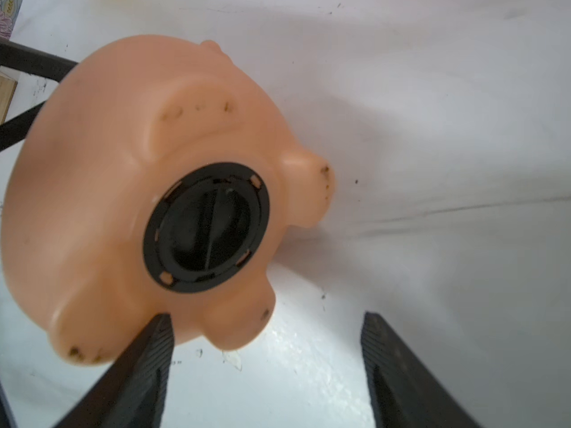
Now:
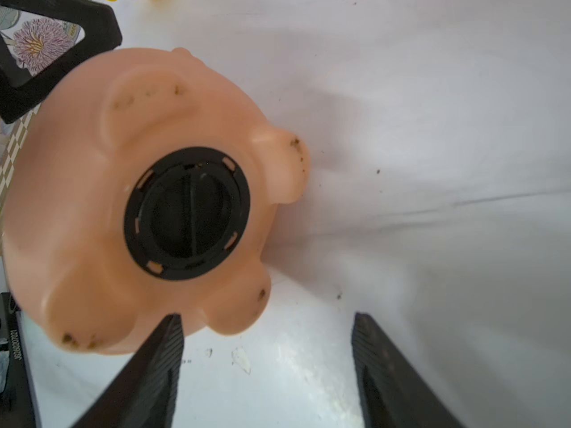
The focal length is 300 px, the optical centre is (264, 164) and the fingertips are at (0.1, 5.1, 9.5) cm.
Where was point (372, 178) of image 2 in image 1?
[351, 187]
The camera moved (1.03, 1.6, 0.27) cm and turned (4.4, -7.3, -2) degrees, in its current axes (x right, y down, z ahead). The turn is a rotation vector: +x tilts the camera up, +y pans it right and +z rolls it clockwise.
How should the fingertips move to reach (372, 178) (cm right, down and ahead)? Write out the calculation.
Same point in image 1: (351, 187)
Lens distortion: small
Corrected for the turn = (351, 187) rotated by (-4.4, 7.3, 2) degrees = (394, 216)
Shift in y = 216 - 178 = 38 px
Pixels from centre = 216 - 164 = 52 px
Depth = (focal length * move down - pixels from centre * move ahead) / shift = (300 * 1.6 - 52 * 0.27) / 38 = (480 - 14.04) / 38 = 465.96 / 38 = 12.3 cm
Right of the camera = (x - centre x) * depth / focal length = (372 - 264) * 12.3 / 300 = 4.4 cm
Down from the camera = (y - centre y) * depth / focal length = (178 - 164) * 12.3 / 300 = 0.6 cm
Offset = (right, down, depth) - fingertips = (4.4, 0.6, 12.3) - (0.1, 5.1, 9.5) = (4.3, -4.5, 2.8) cm
If I closed now, would that point be between the fingertips? no
